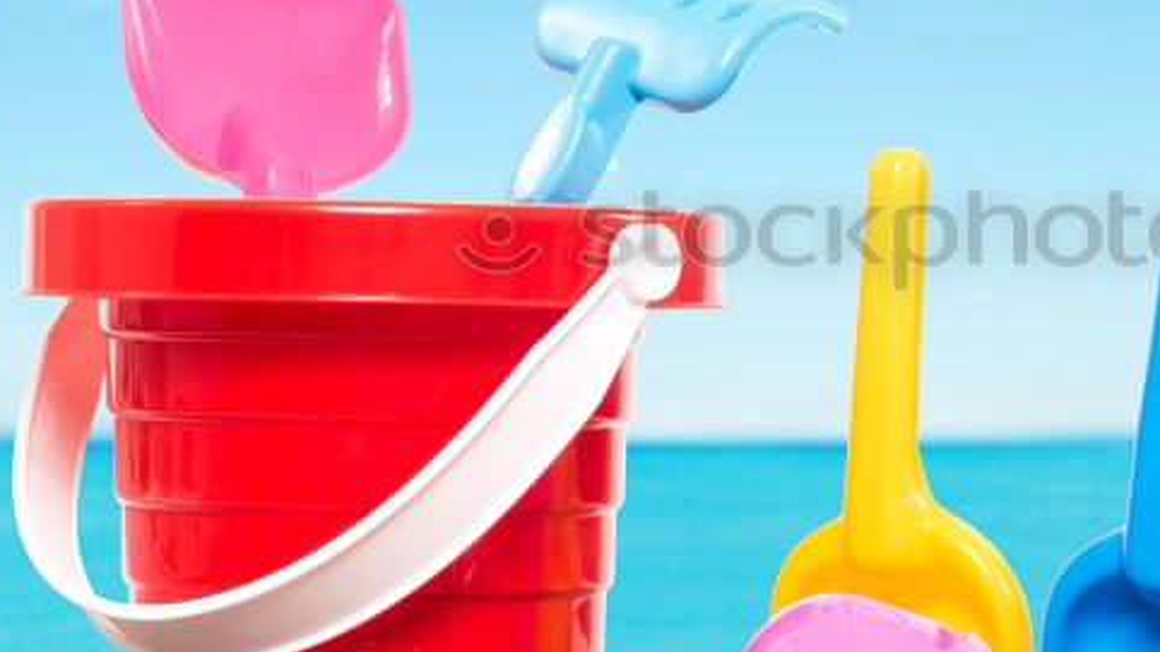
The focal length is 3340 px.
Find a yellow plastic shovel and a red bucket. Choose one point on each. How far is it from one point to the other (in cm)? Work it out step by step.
Yellow plastic shovel: pixel (889, 455), depth ≈ 89.9 cm
Red bucket: pixel (335, 417), depth ≈ 89.9 cm
Offset across the image ≈ 14.9 cm
Depth offset = 89.9 - 89.9 = 0.0 cm
Straight-line distance = √(offset across the image² + depth offset²) = √(14.9² + 0.0²) = 14.9 cm
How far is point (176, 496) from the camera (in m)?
0.915
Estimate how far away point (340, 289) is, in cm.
87.6
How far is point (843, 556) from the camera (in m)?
0.906
